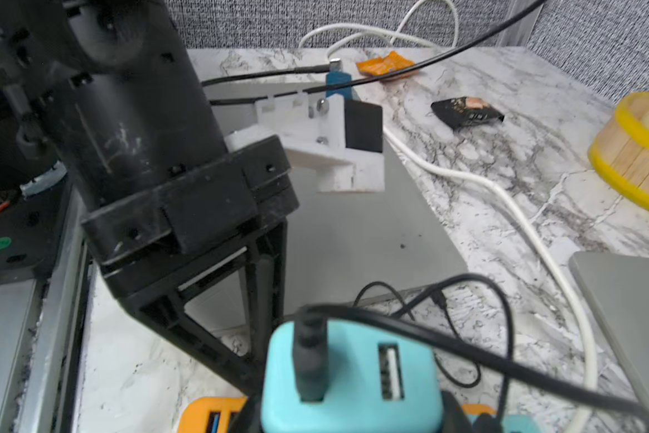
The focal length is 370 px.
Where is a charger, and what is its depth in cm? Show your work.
Pixel: (352, 407)
Edge pixels: (262, 403), (441, 403)
Apparent span = 441 - 262 = 179 px
True span: about 4.0 cm
Depth = focal length * true span / apparent span = 370 * 4.0 / 179 = 8.3 cm
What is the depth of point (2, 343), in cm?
21.7
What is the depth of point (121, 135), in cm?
11.9
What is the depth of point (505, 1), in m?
0.74
